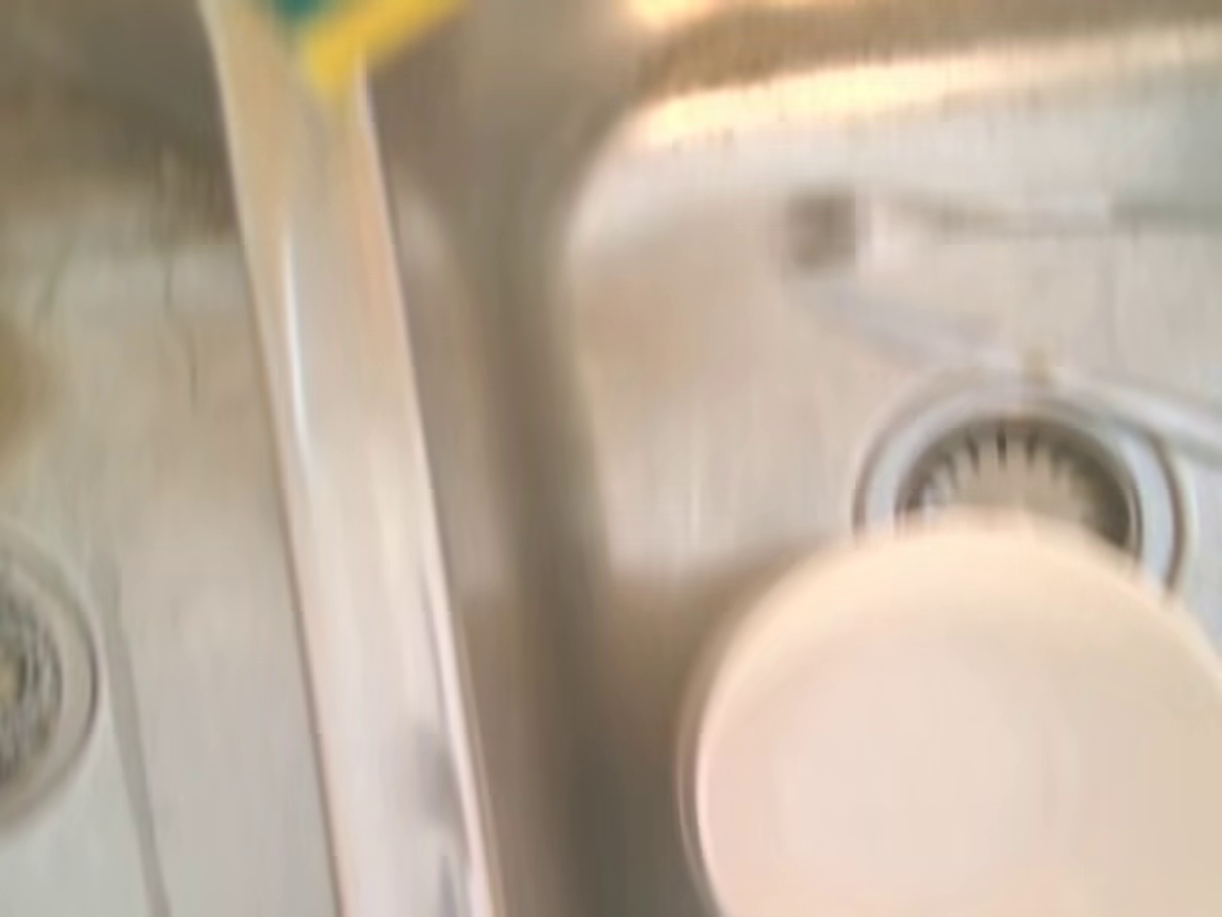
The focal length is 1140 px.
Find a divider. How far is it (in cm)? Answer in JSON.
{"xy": [354, 554], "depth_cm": 22.6}
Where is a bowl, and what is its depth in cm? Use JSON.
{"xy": [955, 734], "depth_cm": 33.6}
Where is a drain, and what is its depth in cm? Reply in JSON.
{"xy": [1022, 480], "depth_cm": 40.7}
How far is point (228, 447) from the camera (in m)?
0.40
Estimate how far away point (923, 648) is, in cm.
33.5
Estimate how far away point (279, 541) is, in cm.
40.0
